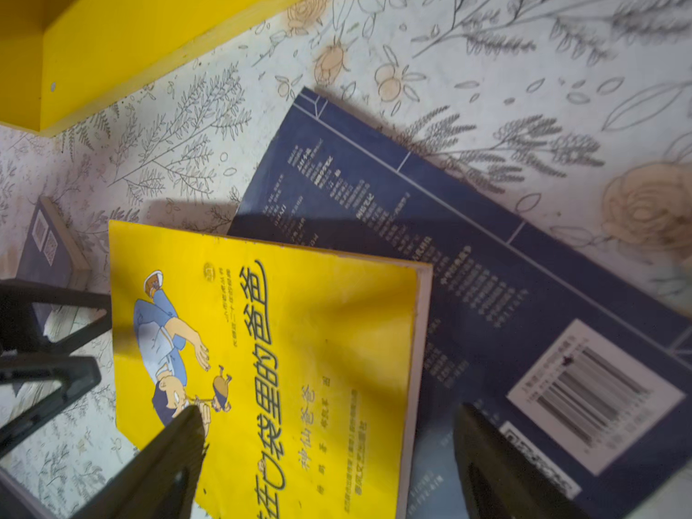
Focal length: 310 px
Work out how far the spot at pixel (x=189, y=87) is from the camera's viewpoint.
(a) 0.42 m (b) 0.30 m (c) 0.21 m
(c) 0.21 m

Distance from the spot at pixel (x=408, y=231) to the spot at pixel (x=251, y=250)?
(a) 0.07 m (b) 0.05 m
(a) 0.07 m

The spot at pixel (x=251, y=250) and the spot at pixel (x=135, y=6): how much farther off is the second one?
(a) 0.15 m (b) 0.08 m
(b) 0.08 m

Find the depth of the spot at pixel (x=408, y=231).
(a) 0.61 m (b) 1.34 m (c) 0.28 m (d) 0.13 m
(d) 0.13 m

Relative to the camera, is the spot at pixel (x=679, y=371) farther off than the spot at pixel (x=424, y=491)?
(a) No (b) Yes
(a) No

